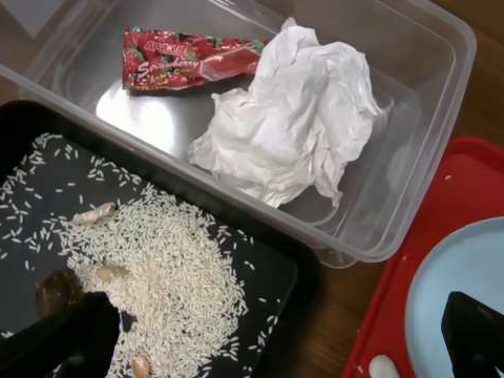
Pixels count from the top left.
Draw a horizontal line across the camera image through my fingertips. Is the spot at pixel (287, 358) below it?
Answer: yes
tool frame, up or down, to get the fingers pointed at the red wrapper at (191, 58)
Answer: up
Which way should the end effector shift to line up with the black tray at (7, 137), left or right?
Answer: left
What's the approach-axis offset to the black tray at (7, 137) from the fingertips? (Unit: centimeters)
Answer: 17.9
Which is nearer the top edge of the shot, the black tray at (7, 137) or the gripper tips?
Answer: the black tray at (7, 137)
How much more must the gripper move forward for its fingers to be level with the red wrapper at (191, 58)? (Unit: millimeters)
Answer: 254
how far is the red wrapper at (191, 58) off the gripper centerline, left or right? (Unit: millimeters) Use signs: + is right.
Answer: -79
